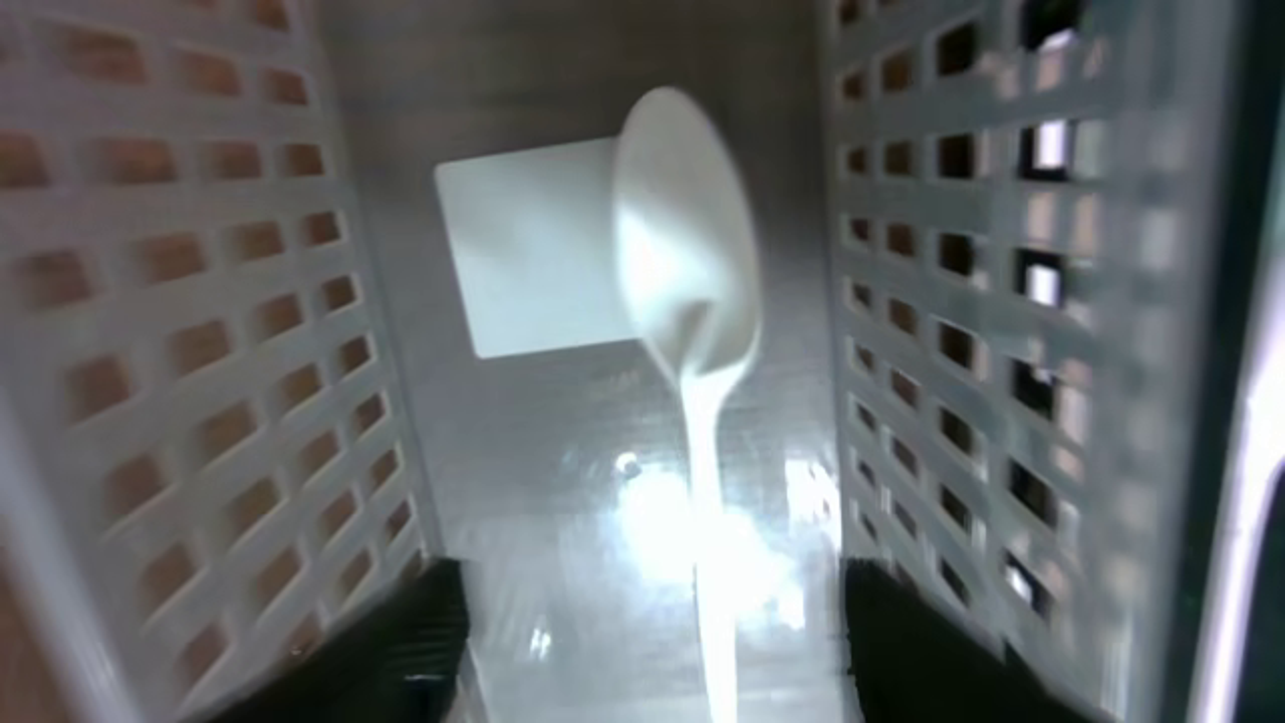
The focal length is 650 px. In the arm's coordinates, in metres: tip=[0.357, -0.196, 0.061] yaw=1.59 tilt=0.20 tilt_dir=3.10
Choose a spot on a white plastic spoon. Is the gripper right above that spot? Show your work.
White plastic spoon: pixel (679, 207)
Where the gripper would land: (640, 431)
Gap right in the image: about 0.008 m
Gap up in the image: about 0.053 m
Image right, in the arm's axes = (cos(yaw), sin(yaw)) = (cos(1.59), sin(1.59)) = (-0.019, 1.000)
Image up, in the arm's axes = (-sin(yaw), cos(yaw)) = (-1.000, -0.019)
Move = gap right * image right + gap up * image up = 0.008 * (-0.019, 1.000) + 0.053 * (-1.000, -0.019) = (-0.053, 0.007) m
Goal = tip + move = (0.357, -0.196) + (-0.053, 0.007) = (0.304, -0.189) m
Distance to move = sqrt((-0.053)^2 + 0.007^2) = 0.053 m
Lined up (within 0.02 m)? 0.053 >= 0.02, so no
